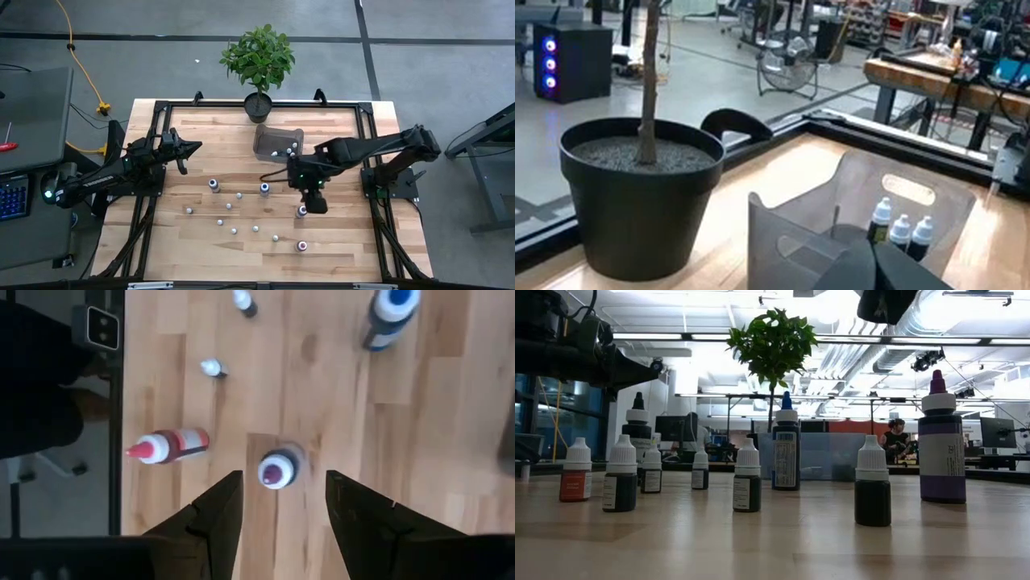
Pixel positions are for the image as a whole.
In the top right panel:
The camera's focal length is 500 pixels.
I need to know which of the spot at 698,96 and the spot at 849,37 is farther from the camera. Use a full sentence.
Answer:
Ranking the spot at 698,96 and the spot at 849,37 by depth, the farther comes out as the spot at 849,37.
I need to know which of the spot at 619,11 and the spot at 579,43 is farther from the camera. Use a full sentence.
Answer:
Ranking the spot at 619,11 and the spot at 579,43 by depth, the farther comes out as the spot at 619,11.
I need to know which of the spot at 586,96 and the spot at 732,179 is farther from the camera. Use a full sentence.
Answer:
Ranking the spot at 586,96 and the spot at 732,179 by depth, the farther comes out as the spot at 586,96.
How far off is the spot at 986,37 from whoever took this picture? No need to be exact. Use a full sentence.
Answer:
In camera coordinates, the spot at 986,37 has a depth of 143 cm.
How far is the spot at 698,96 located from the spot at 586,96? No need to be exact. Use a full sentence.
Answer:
The distance of the spot at 698,96 from the spot at 586,96 is about 68 cm.
